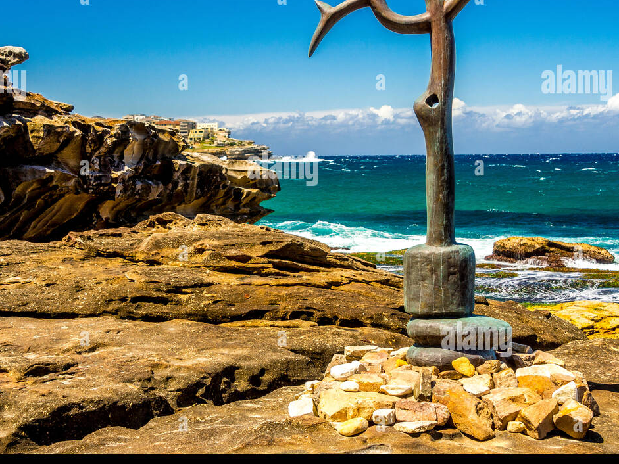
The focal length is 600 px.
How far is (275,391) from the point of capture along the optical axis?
7.28 meters

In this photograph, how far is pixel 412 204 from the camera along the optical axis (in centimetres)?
7469

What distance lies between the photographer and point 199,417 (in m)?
6.32

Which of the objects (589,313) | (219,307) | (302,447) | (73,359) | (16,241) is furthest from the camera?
(589,313)

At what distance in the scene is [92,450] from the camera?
533cm

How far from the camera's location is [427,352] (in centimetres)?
715

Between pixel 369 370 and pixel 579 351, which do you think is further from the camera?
pixel 579 351

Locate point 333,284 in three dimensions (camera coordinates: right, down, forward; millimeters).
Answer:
(411, 903, 10352)

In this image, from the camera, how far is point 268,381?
732 centimetres

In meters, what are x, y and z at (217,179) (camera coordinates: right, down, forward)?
(-4.73, -2.72, 30.39)

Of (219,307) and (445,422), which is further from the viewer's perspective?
(219,307)

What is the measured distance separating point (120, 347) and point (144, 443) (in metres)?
2.32

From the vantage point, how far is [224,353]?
756 cm

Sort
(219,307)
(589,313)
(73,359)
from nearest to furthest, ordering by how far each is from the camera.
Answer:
(73,359) → (219,307) → (589,313)

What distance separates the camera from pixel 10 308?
8.52m

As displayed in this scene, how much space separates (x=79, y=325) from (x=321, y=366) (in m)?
3.40

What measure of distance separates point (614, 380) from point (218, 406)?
5.24 metres

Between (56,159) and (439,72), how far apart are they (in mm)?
18547

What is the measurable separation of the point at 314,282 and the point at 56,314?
4.09m

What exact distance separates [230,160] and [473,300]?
29059mm

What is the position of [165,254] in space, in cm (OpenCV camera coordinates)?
(-262, 41, 1079)

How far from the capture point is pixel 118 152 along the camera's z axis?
2455cm

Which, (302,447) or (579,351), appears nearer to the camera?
(302,447)
